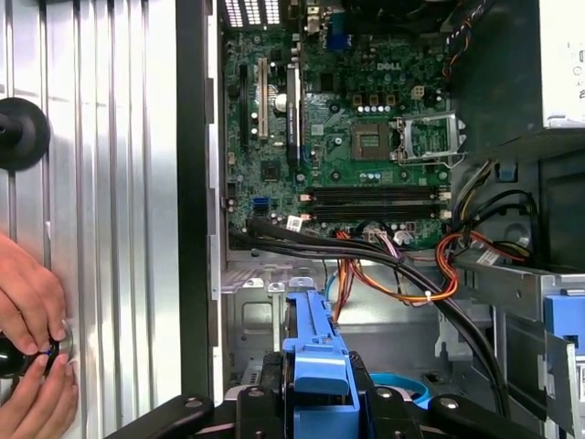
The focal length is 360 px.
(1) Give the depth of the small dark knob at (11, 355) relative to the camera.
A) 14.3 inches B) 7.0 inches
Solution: A) 14.3 inches
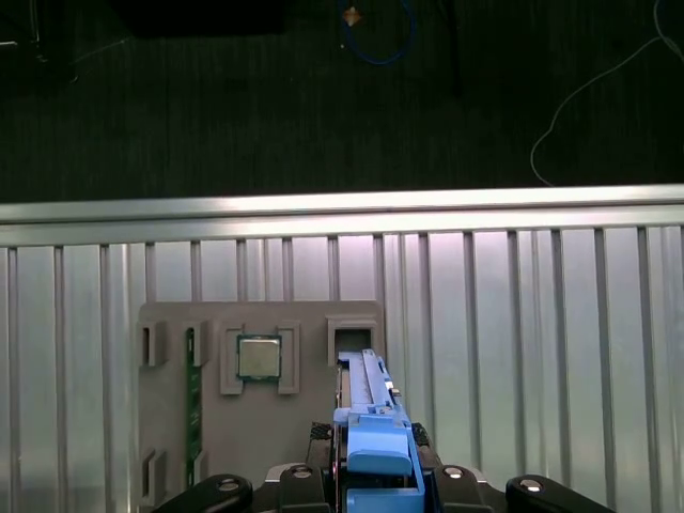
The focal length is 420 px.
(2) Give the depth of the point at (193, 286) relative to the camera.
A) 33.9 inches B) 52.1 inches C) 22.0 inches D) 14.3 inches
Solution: D) 14.3 inches
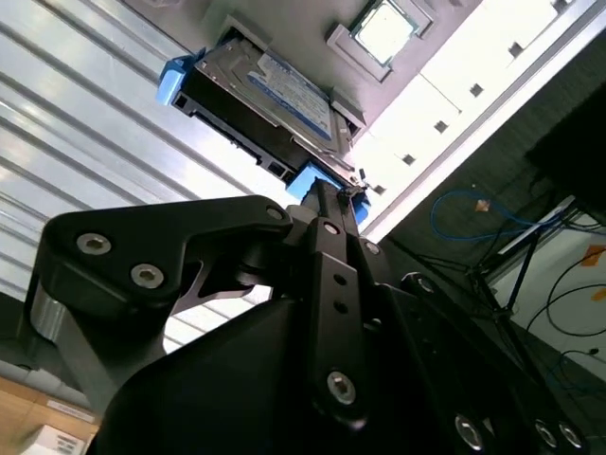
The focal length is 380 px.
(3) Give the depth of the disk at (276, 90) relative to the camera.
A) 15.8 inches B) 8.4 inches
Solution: B) 8.4 inches
